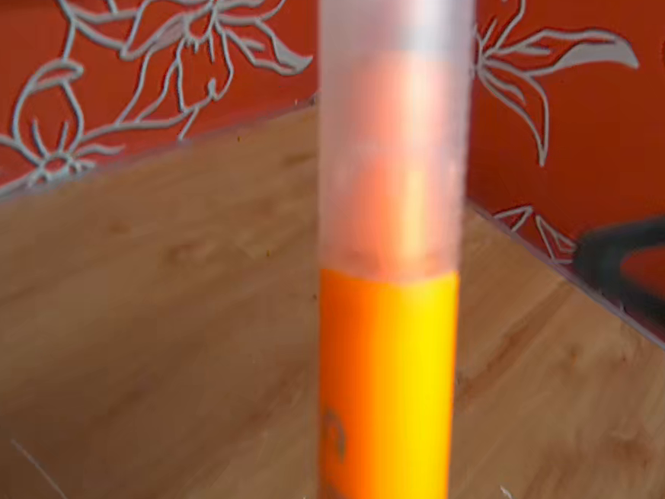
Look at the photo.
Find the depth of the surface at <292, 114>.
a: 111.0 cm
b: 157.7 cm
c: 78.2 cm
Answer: c
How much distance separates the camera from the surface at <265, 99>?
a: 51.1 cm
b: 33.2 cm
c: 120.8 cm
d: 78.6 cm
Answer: d
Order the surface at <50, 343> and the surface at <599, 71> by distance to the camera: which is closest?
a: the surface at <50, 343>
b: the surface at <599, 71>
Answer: a
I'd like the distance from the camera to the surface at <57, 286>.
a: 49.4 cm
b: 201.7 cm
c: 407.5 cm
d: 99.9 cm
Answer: a
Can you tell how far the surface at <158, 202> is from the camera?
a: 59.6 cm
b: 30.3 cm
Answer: a
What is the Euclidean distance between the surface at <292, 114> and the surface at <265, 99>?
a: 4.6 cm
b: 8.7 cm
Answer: a
